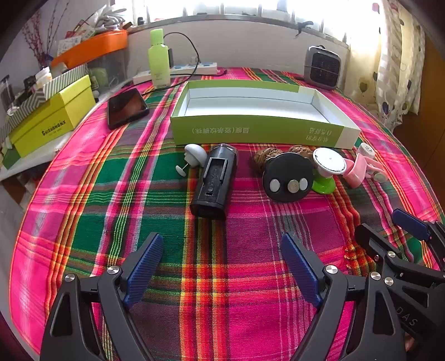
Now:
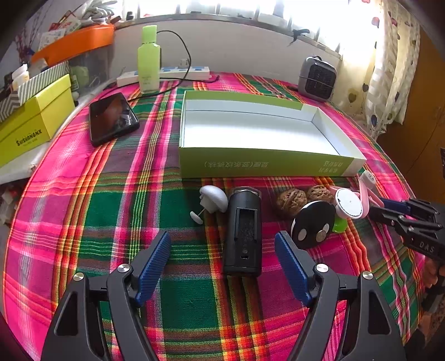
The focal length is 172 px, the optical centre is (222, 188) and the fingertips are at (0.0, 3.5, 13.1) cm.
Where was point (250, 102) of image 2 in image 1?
[248, 87]
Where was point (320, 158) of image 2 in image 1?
[306, 125]
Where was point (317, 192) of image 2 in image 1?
[295, 149]
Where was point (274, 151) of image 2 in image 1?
[256, 116]
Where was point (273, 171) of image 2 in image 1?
[256, 137]
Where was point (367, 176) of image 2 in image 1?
[364, 148]
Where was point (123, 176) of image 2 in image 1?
[131, 147]
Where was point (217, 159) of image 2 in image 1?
[202, 126]
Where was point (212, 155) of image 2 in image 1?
[198, 122]
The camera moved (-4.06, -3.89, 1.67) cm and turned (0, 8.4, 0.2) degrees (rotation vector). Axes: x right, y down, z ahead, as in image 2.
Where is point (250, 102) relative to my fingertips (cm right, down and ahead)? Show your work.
In image 1: (248, 87)
Lens distortion: large, but it mostly cancels out here
With the camera's turn undone = (248, 87) rotated by (0, -8.4, -0.2) degrees = (222, 88)
Disparity in x = 222 - 250 = -28 px
Pixels from centre = 222 - 222 = 0 px
Depth = (focal length * move right - pixels from centre * move ahead) / disparity = (172 * (-4.06) - 0 * 1.67) / (-28) = (-698.32 - 0) / (-28) = -698.32 / (-28) = 24.9 cm
Right of the camera: about 4.5 cm
Down from the camera: about -14.0 cm
Offset = (right, down, depth) - fingertips = (4.5, -14.0, 24.9) - (0.0, 3.5, 13.1) = (4.5, -17.5, 11.8) cm
Is that point where the fingertips would close? no
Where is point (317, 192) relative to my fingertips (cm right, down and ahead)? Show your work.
In image 1: (295, 149)
Lens distortion: too large to triangulate
Depth by eye: about 13.7 cm
Right of the camera: about 8.5 cm
Down from the camera: about 0.3 cm
Offset = (right, down, depth) - fingertips = (8.5, 0.3, 13.7) - (0.0, 3.5, 13.1) = (8.5, -3.2, 0.6) cm
Is that point where the fingertips would close? no
